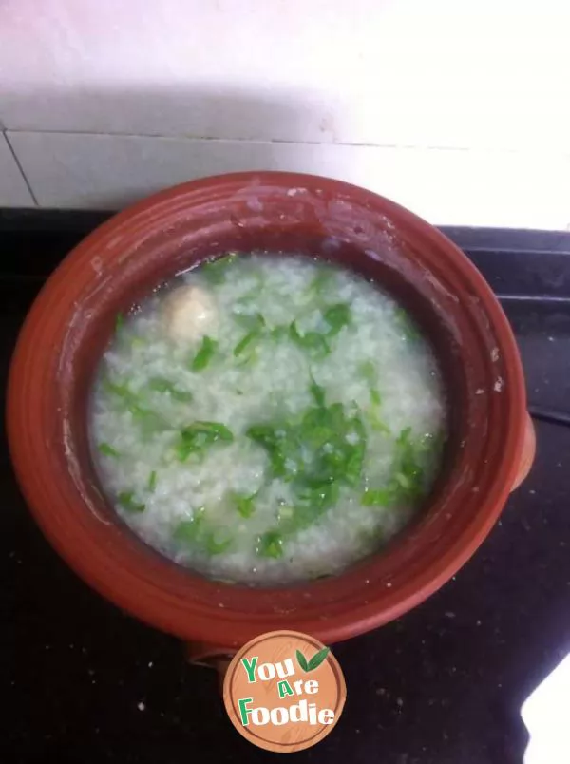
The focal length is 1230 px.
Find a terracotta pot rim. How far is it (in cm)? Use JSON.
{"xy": [231, 617], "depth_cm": 55.0}
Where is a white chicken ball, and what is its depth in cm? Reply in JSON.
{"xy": [189, 314], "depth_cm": 63.3}
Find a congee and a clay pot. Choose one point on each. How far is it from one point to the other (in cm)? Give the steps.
Congee: at (267, 419), depth ~ 63.0 cm
Clay pot: at (285, 229), depth ~ 63.6 cm
Offset across the image ~ 9.9 cm
Depth offset = 63.6 - 63.0 = 0.6 cm
Total distance = sqrt(offset across the image**2 + depth offset**2) = sqrt(9.9**2 + 0.6**2) = 9.9 cm
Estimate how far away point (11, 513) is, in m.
0.74
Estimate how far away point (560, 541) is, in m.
0.73
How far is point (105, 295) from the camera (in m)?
0.61
